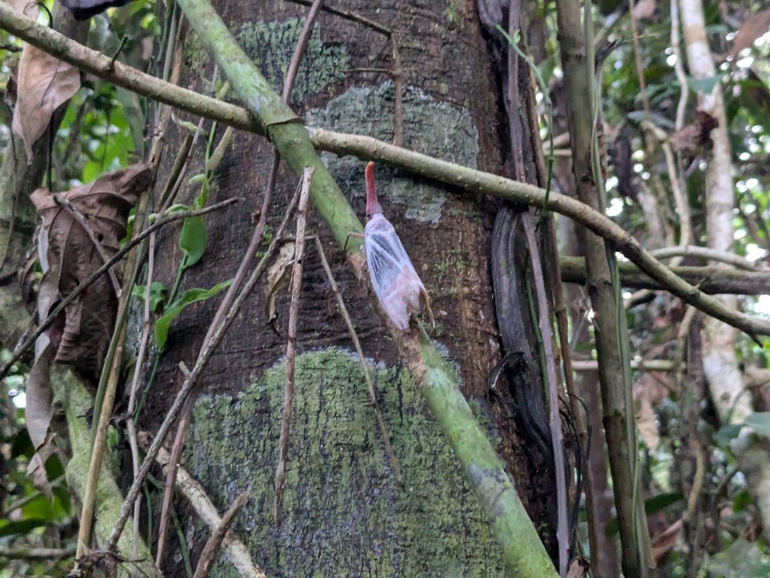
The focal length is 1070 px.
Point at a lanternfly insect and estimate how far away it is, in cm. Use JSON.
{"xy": [389, 264], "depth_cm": 33.8}
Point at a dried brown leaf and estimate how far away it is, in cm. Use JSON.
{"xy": [85, 260], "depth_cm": 42.1}
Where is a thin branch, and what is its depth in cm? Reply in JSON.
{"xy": [190, 380], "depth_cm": 33.8}
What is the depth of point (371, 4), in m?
0.414
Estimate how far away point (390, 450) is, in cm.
34.8
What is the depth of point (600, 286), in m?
0.456
